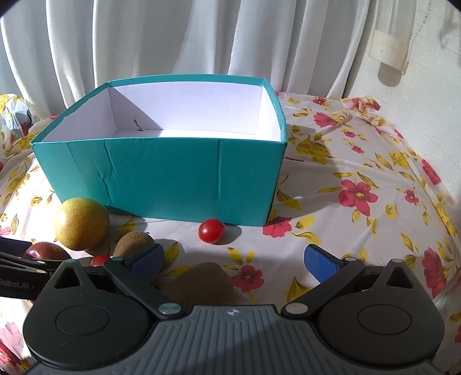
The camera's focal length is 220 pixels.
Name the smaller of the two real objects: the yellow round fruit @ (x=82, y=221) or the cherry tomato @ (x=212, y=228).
cherry tomato

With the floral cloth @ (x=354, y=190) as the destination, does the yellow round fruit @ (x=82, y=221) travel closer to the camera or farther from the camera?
farther

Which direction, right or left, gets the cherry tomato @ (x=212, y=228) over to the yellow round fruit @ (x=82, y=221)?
left

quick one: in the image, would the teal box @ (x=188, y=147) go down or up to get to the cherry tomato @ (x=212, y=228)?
down

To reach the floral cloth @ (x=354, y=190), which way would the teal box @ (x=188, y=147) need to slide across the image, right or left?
right

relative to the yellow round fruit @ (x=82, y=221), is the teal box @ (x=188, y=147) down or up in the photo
up

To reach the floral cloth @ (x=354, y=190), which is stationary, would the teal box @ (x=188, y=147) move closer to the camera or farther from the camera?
farther

